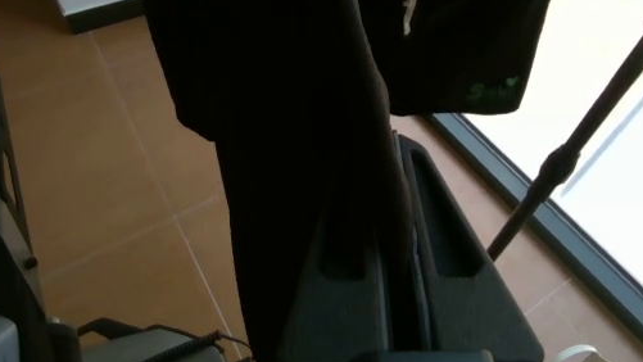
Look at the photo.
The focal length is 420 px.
### How far into the scene is point (136, 277), counting from the camera?
(A) 1.2 m
(B) 2.0 m
A

### Point (610, 311) is how far from the camera?
(A) 1.2 m
(B) 0.6 m
A

### When you look at this photo, can you tell me which of the two, point (84, 193) or point (95, 14), is positioned farther away from the camera that took it?
(A) point (84, 193)
(B) point (95, 14)
B

